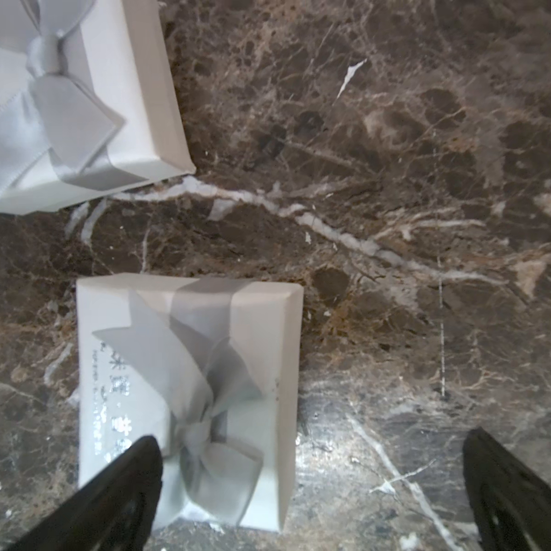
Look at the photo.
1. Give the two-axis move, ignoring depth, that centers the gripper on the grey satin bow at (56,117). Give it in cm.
left: 8 / up: 9
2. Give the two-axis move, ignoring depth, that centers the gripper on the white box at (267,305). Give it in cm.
left: 1 / up: 3
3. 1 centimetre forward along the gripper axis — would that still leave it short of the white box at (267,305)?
Yes
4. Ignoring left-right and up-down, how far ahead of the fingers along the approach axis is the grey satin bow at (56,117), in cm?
5
